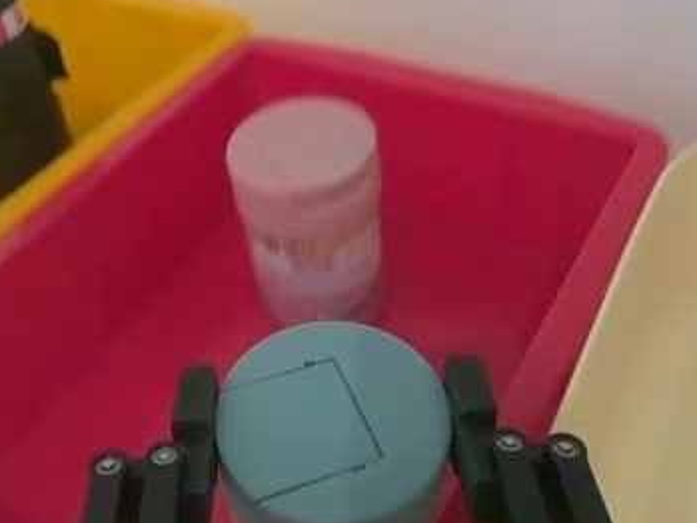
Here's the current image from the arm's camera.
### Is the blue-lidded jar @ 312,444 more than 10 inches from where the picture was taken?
no

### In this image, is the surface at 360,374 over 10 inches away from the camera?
no

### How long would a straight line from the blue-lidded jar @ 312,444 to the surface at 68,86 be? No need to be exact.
13 inches

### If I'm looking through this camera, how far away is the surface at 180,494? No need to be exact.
6 inches

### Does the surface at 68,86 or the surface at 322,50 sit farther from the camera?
the surface at 68,86

